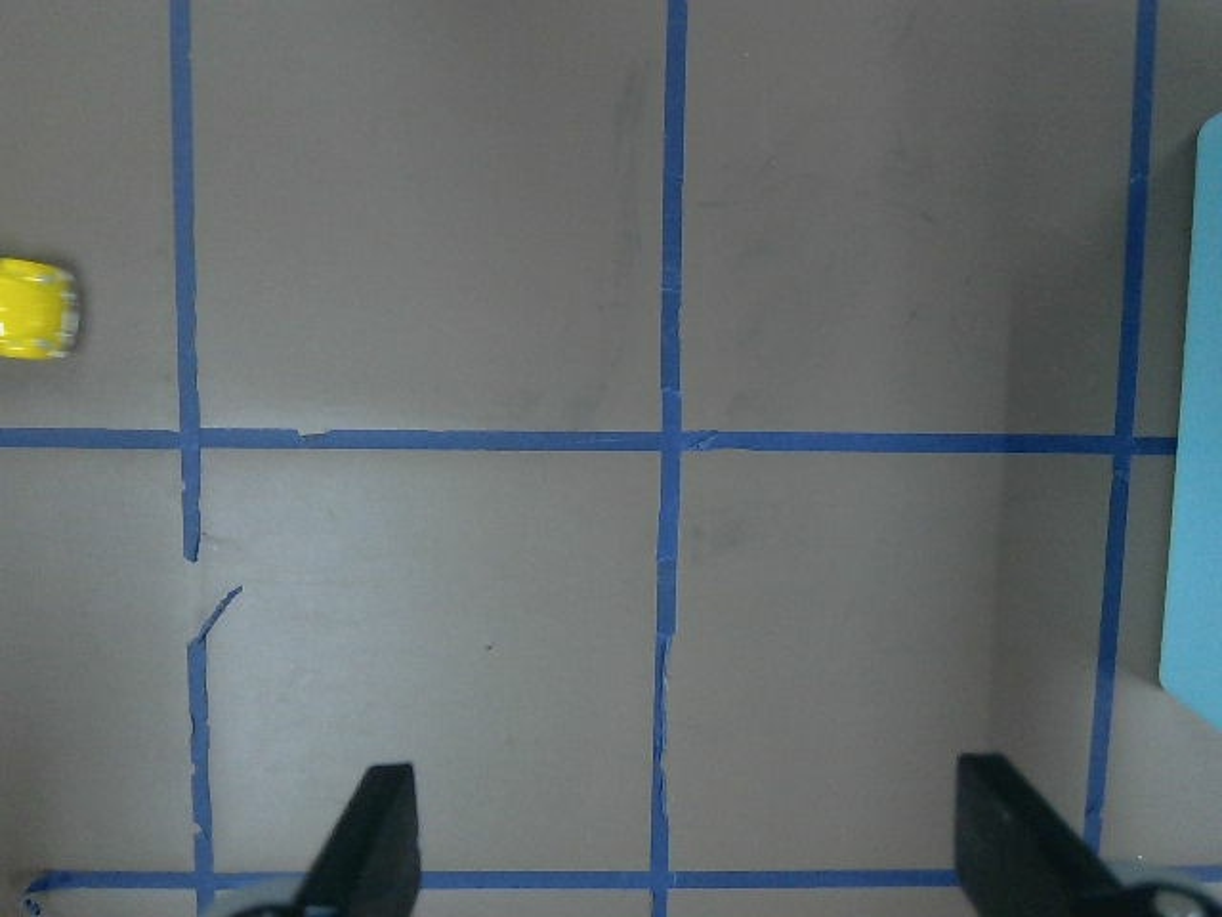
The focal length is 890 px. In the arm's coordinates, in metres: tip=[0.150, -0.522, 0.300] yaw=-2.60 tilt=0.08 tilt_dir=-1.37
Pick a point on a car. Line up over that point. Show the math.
Car: at (33, 308)
Spot straight below the gripper: (624, 547)
Offset right in the picture ≈ -0.284 m
Offset up in the picture ≈ 0.127 m
Picture right, in the arm's axes = (cos(yaw), sin(yaw)) = (cos(-2.60), sin(-2.60)) = (-0.857, -0.516)
Picture up, in the arm's axes = (-sin(yaw), cos(yaw)) = (0.516, -0.857)
Move = offset right · picture right + offset up · picture up = -0.284 · (-0.857, -0.516) + 0.127 · (0.516, -0.857) = (0.309, 0.038) m
Goal = tip + move = (0.150, -0.522) + (0.309, 0.038) = (0.459, -0.484) m
Distance to move = √(0.309² + 0.038²) = 0.311 m
Lined up to begin with (within 0.02 m)? 0.311 ≥ 0.02, so no
